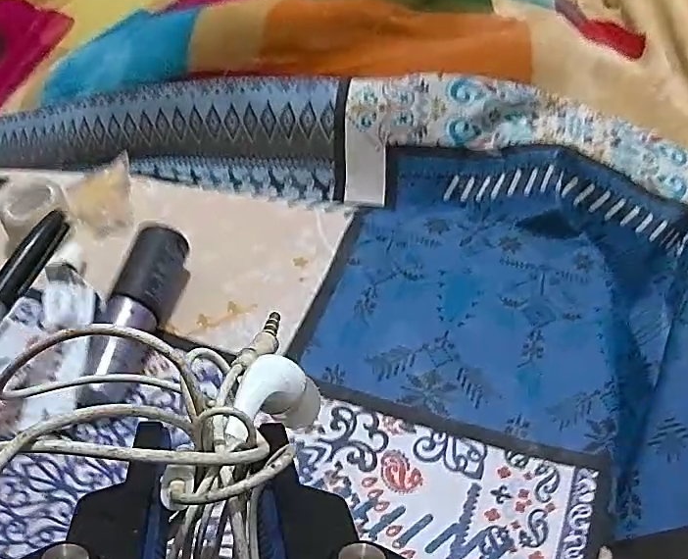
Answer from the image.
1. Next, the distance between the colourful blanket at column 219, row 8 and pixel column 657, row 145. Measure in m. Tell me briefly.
Somewhere around 0.305 meters.
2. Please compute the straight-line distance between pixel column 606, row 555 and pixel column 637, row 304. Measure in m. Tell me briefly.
Somewhere around 0.161 meters.
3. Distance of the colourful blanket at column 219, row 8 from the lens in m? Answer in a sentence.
That's 0.391 meters.
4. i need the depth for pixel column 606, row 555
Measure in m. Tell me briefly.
About 0.182 meters.
